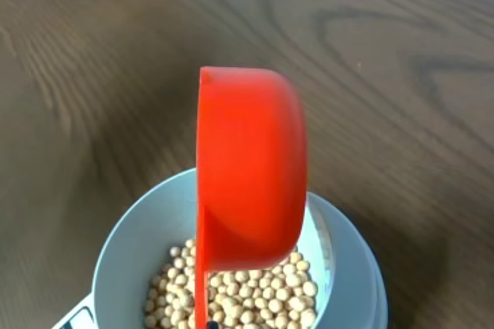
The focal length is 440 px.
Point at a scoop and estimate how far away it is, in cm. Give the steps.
Pixel: (251, 138)
Opposite edges: (198, 213), (303, 215)
Span in the image = sqrt((303 - 198)^2 + (215 - 213)^2) = 105 px
Real span ≈ 2.6 cm
Depth = focal length * real span / span in the image = 440 * 2.6 / 105 = 10.9 cm
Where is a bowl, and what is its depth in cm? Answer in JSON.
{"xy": [156, 224], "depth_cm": 24.9}
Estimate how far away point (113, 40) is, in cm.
50.9
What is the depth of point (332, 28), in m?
0.385
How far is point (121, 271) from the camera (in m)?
0.236
